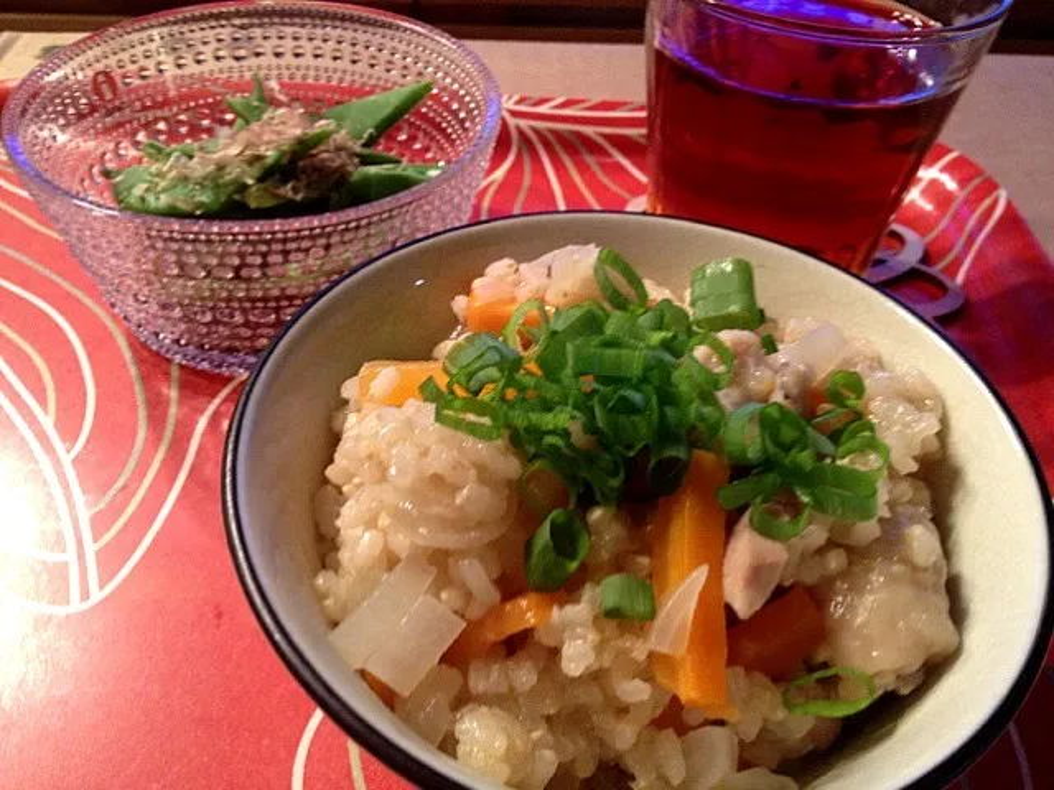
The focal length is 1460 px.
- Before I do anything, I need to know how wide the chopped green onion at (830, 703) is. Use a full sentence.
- The chopped green onion at (830, 703) is approximately 0.7 centimetres in width.
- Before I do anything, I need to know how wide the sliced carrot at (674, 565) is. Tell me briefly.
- The sliced carrot at (674, 565) is approximately 0.9 centimetres in width.
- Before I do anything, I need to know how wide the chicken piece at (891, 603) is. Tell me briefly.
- The chicken piece at (891, 603) is approximately 2.0 centimetres in width.
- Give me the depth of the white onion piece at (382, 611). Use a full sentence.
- From the viewpoint of this photo, the white onion piece at (382, 611) is 20.6 centimetres away.
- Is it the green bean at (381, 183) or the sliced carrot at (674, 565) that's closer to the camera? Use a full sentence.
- Of the sliced carrot at (674, 565) and the green bean at (381, 183), the one nearer the lens is the sliced carrot.
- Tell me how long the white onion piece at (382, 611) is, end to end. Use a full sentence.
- The overall length of the white onion piece at (382, 611) works out to 1.8 centimetres.
